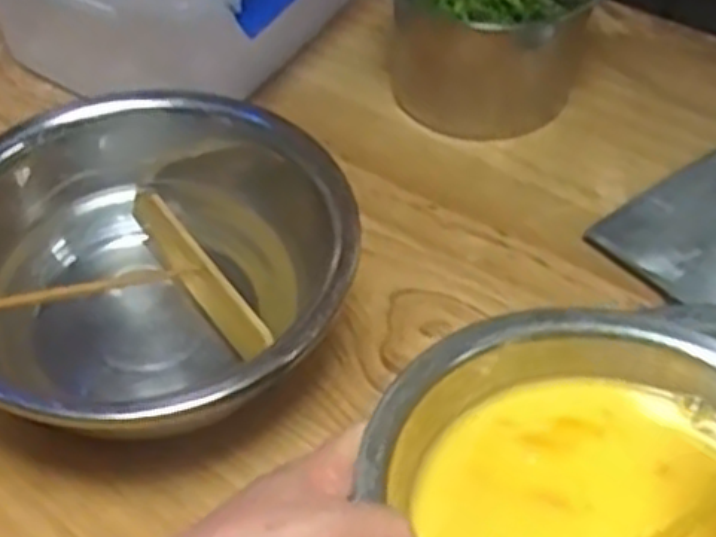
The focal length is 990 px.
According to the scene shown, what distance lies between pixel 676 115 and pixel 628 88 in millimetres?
45

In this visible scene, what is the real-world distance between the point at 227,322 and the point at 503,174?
0.806 ft

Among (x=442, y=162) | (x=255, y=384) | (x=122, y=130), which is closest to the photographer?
(x=255, y=384)

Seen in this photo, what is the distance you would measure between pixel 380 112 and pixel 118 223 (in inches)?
9.11

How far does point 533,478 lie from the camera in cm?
41.2

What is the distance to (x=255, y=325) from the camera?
670 millimetres

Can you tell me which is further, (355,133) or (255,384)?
(355,133)

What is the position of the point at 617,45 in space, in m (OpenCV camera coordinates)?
(0.209, -0.183, 0.888)

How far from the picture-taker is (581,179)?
0.778 metres

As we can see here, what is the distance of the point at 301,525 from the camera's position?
1.065ft

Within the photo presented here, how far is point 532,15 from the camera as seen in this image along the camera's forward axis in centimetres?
78.9

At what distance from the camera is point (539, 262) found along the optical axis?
73.0cm

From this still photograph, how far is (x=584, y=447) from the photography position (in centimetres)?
42.0

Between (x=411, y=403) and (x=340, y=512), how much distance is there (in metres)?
0.087

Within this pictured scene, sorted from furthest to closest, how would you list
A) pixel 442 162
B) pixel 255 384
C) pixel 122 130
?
pixel 442 162 > pixel 122 130 > pixel 255 384

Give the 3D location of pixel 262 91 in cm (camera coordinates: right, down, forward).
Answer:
(-8.3, -15.1, 85.8)

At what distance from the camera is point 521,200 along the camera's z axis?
30.01 inches

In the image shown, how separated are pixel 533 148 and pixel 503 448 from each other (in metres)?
0.419

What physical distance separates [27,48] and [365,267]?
1.421 ft

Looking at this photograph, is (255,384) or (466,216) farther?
(466,216)

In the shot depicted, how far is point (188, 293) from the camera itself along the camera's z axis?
0.682m

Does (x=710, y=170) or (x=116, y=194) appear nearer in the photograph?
(x=116, y=194)

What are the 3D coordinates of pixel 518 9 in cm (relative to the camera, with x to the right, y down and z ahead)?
(11.4, -18.9, 77.9)
